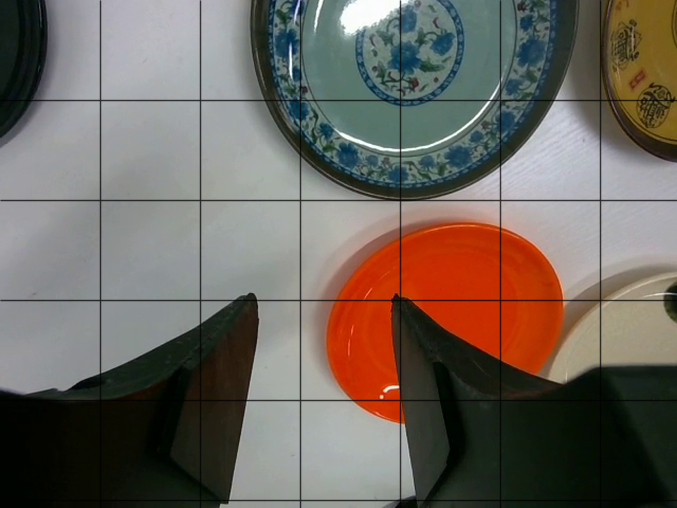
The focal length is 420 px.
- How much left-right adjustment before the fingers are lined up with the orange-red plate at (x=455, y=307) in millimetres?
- Right by 80 mm.
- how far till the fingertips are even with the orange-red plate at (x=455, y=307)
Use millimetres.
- About 63 mm.
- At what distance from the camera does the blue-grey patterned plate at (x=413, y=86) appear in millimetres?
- About 208 mm.
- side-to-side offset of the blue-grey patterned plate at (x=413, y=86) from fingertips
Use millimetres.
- Right by 43 mm.
